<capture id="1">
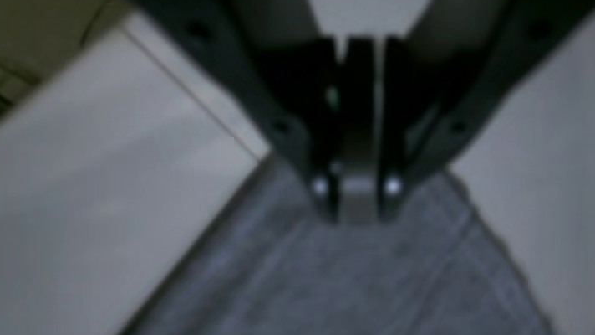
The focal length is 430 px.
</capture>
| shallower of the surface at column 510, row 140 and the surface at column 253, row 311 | the surface at column 253, row 311 |
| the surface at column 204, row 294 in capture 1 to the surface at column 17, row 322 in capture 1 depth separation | 3.3 cm |
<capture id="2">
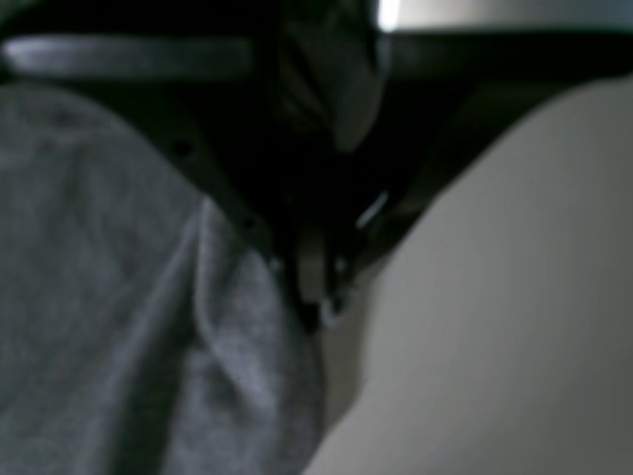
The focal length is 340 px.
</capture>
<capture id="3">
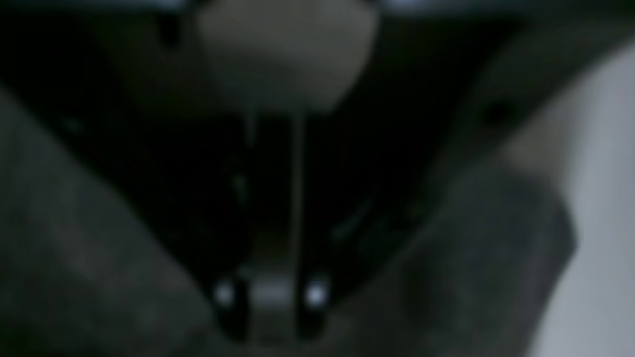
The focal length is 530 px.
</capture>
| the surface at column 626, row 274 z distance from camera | 18.1 cm |
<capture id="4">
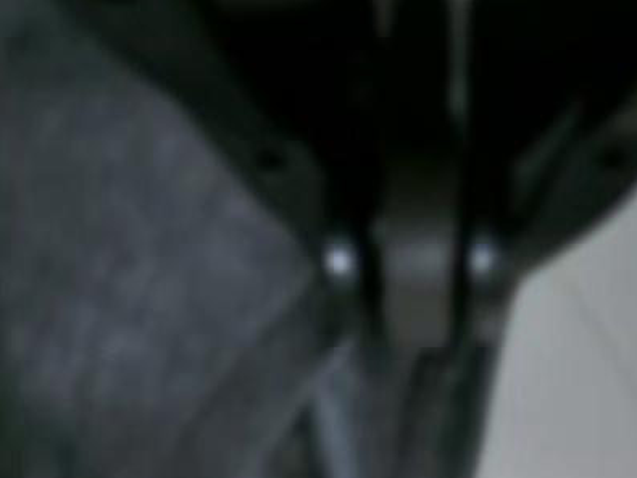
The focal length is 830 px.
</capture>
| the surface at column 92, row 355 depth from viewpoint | 15.9 cm |
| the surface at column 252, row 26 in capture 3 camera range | 16.2 cm |
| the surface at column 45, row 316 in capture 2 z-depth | 13.1 cm |
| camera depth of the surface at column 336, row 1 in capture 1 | 22.0 cm |
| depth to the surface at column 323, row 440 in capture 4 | 18.4 cm |
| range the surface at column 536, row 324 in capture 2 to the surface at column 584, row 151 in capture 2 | 6.0 cm |
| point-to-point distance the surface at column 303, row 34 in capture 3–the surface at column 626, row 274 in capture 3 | 12.7 cm |
